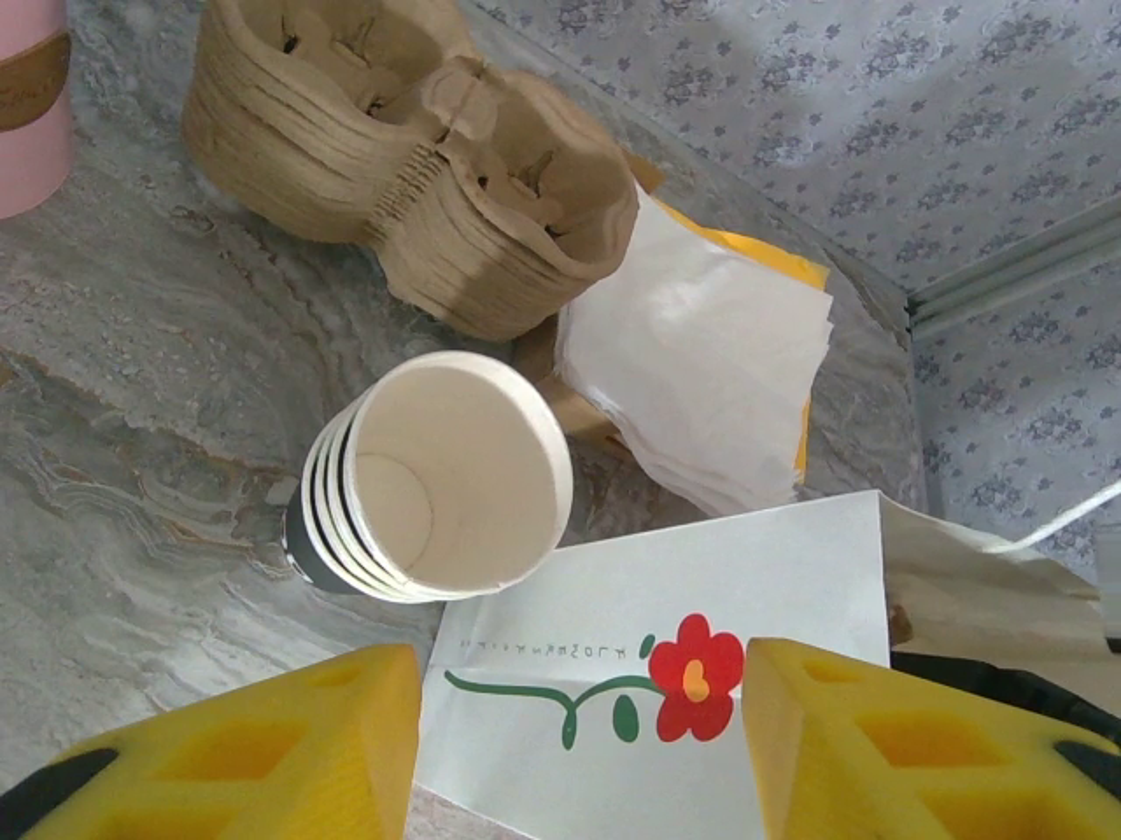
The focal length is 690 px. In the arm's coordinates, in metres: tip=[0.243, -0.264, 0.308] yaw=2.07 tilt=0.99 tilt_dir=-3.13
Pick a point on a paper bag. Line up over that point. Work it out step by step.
Paper bag: at (582, 718)
Going straight down, the gripper lands at: (210, 689)
Error right in the picture ≈ 0.108 m
Error up in the picture ≈ -0.010 m
Picture right, in the arm's axes = (cos(yaw), sin(yaw)) = (cos(2.07), sin(2.07)) = (-0.479, 0.878)
Picture up, in the arm's axes = (-sin(yaw), cos(yaw)) = (-0.878, -0.479)
Move = error right * picture right + error up * picture up = 0.108 * (-0.479, 0.878) + (-0.010) * (-0.878, -0.479) = (-0.043, 0.100) m
New position = tip + move = (0.243, -0.264) + (-0.043, 0.100) = (0.200, -0.164) m
Length of the move = sqrt((-0.043)^2 + 0.100^2) = 0.109 m
Lined up before the move (within 0.02 m)? 0.109 >= 0.02, so no
